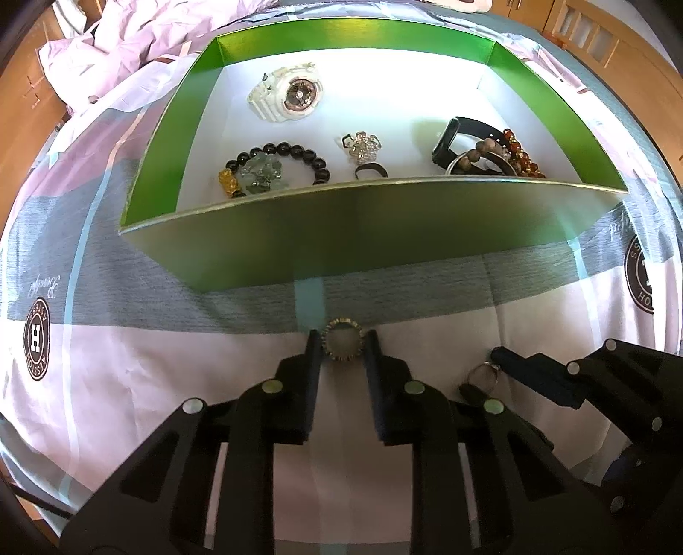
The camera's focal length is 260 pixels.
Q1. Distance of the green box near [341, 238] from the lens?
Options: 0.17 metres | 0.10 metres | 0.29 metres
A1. 0.10 metres

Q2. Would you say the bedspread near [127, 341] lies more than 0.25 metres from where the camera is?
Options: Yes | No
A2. No

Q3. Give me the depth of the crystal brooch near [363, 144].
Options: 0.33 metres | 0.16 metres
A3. 0.16 metres

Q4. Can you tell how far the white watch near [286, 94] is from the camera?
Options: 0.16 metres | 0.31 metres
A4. 0.16 metres

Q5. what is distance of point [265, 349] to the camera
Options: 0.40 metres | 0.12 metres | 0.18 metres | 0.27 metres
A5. 0.12 metres

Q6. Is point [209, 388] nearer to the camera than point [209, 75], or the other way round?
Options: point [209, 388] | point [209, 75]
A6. point [209, 388]

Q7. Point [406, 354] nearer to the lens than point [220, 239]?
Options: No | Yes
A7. No

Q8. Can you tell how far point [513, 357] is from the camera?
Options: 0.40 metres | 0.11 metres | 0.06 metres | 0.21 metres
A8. 0.11 metres

